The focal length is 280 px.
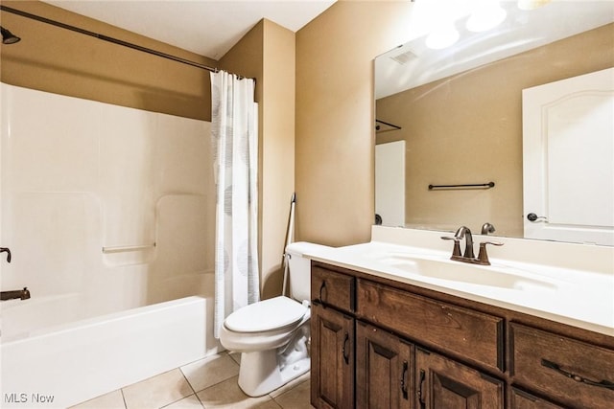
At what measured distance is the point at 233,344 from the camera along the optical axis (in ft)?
4.58

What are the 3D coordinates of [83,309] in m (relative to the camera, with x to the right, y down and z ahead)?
(-1.58, 0.75, 1.96)

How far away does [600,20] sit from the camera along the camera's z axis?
102 centimetres

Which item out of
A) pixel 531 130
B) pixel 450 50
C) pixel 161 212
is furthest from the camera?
pixel 161 212

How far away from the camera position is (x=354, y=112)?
1.76 metres

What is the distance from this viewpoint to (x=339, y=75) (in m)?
1.86

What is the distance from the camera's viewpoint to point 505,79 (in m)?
1.22

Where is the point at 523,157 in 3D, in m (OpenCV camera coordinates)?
(0.90, -0.20, 1.16)

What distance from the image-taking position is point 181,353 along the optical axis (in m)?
1.75

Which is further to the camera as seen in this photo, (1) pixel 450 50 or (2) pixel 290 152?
(2) pixel 290 152

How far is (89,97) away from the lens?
217 centimetres

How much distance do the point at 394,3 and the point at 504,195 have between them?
48.0 inches

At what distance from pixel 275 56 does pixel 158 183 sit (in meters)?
1.40

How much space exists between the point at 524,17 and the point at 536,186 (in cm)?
72

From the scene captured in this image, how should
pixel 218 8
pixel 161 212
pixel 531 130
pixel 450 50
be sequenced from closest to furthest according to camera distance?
pixel 531 130 → pixel 450 50 → pixel 218 8 → pixel 161 212

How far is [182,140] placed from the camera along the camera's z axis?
2420 millimetres

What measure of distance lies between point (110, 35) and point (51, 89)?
0.61 metres

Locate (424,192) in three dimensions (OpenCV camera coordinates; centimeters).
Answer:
(63, -7, 149)

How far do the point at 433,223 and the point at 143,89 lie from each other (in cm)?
252

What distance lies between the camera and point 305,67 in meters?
2.12

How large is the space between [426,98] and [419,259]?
0.86 m

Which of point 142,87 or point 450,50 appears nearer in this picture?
point 450,50
